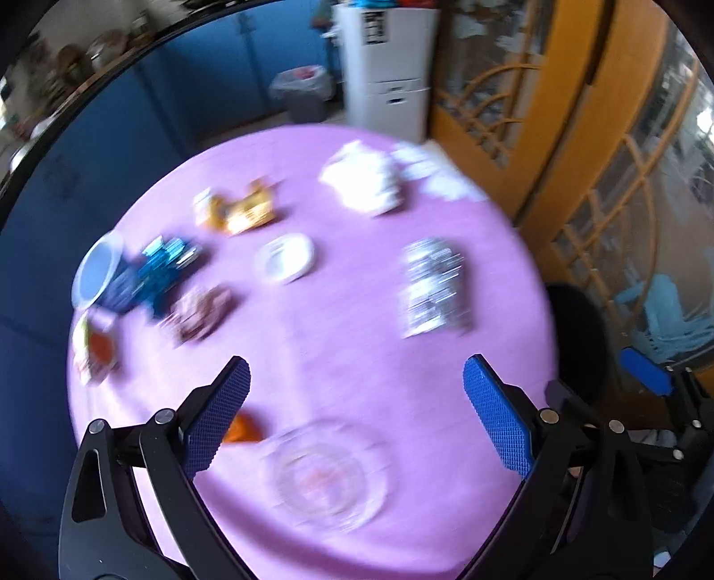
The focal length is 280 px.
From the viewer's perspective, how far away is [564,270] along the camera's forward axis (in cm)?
63.5

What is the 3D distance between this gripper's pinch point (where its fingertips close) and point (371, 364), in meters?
0.062

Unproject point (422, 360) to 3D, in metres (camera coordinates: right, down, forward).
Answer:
(0.047, 0.052, 0.187)

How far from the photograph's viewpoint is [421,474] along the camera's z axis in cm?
15.2

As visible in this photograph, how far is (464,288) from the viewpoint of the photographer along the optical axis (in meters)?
0.208

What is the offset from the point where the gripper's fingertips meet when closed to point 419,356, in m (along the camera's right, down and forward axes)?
(0.046, 0.015, 0.058)

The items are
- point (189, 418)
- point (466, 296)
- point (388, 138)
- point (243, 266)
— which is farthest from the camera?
point (388, 138)

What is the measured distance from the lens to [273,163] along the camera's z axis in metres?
0.287

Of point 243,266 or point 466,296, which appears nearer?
point 466,296

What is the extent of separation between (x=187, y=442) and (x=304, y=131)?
0.354m

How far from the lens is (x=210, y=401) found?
0.075 metres

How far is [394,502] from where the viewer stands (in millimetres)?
143

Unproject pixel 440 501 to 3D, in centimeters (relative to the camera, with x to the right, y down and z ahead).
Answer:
(5.9, 15.0, 14.0)

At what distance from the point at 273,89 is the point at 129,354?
1408mm

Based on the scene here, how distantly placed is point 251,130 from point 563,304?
5.379ft

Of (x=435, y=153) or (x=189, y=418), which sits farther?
(x=435, y=153)

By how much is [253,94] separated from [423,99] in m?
0.945

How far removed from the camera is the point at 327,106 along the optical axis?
1275 millimetres

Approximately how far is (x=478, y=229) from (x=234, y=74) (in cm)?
153.8

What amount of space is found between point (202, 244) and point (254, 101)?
1.473m

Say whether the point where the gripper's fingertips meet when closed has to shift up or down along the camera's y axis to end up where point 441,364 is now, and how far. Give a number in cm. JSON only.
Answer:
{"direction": "down", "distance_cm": 2.1}

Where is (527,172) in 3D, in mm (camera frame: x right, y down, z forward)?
(526, -352, 669)

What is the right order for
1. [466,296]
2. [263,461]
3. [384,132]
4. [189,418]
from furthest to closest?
1. [384,132]
2. [466,296]
3. [263,461]
4. [189,418]

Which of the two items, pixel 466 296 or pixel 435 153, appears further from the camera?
pixel 435 153

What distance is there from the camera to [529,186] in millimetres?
682

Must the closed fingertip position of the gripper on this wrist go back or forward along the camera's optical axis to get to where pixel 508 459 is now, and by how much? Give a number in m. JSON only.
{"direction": "back", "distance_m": 0.067}

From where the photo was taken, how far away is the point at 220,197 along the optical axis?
0.231 m
